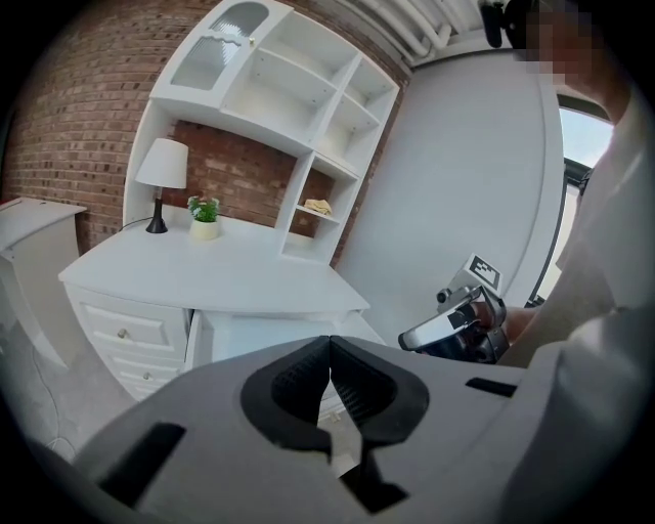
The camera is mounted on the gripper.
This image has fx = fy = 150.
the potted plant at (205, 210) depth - 0.518 m
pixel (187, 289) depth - 0.305 m
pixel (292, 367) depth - 0.064 m
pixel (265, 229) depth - 0.844 m
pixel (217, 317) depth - 0.356 m
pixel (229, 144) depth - 0.617 m
